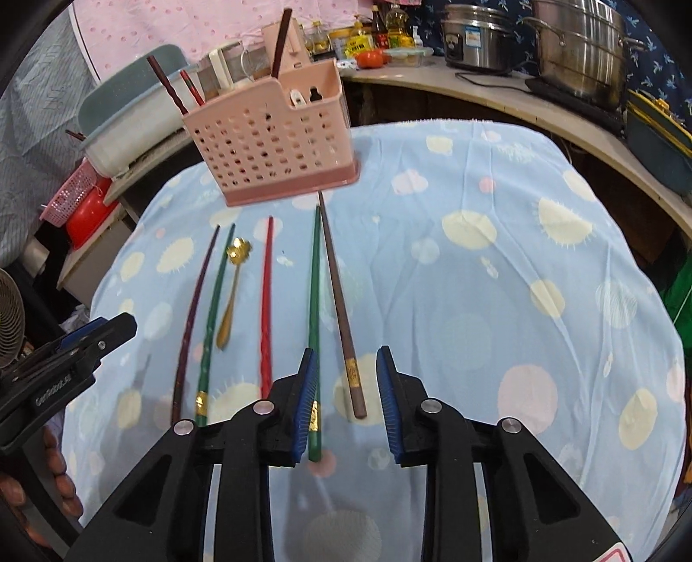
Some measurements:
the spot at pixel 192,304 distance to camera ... 0.24 meters
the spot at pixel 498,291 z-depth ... 0.18 meters
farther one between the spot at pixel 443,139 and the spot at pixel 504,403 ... the spot at pixel 443,139
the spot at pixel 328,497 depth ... 0.13 meters
